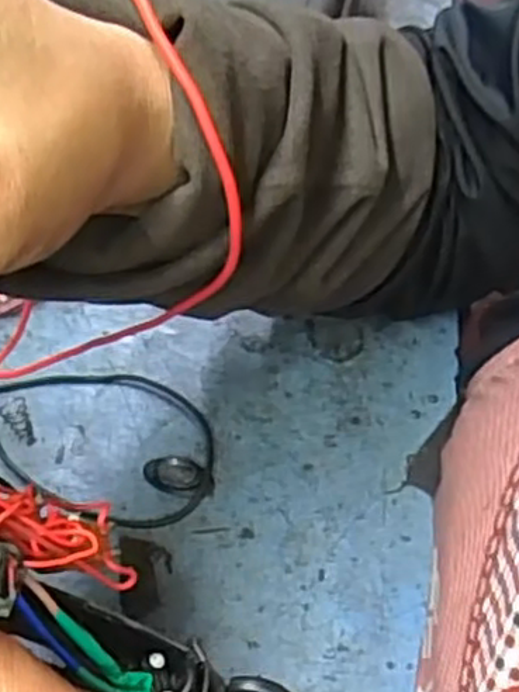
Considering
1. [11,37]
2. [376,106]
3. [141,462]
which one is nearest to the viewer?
[11,37]

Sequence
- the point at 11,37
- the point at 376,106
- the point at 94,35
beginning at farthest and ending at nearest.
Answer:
1. the point at 376,106
2. the point at 94,35
3. the point at 11,37

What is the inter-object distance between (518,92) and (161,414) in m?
0.199

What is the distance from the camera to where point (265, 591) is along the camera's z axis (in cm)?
37.4

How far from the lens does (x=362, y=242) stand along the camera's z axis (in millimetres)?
357

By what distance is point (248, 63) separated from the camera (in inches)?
10.72

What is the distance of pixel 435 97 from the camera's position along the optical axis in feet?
1.249

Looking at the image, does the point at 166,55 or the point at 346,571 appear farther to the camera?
the point at 346,571

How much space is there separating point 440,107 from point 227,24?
0.135m

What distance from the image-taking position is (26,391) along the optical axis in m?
0.433

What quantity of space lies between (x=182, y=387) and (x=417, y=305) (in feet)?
0.380

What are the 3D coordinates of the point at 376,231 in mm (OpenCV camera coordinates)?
(42, -41, 358)

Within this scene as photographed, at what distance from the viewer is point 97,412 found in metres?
0.430

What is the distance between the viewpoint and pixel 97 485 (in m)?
0.406

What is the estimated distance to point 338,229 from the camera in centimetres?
33.5

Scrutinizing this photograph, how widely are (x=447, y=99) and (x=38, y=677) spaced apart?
270 mm

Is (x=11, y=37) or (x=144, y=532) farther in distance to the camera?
(x=144, y=532)

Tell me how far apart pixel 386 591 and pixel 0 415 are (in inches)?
7.77

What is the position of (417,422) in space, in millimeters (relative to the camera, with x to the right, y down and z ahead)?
(71, 37, 427)

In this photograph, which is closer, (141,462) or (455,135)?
(455,135)

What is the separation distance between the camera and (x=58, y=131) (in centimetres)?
20.8

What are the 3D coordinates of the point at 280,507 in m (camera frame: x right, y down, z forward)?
(0.009, 0.073, 0.399)

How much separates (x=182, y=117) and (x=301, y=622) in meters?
0.211
